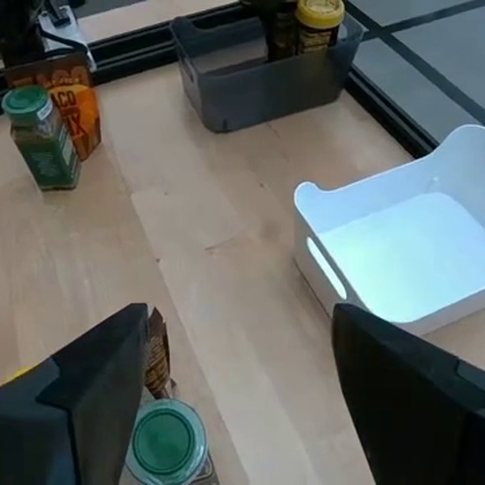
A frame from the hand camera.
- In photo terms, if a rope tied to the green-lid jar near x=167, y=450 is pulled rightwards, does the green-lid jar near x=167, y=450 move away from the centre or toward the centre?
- Toward the centre.
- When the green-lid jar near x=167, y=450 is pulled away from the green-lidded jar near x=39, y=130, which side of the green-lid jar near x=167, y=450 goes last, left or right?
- Left.
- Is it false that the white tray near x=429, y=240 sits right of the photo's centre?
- No.
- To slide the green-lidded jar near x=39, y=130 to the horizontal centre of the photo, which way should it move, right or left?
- Right.
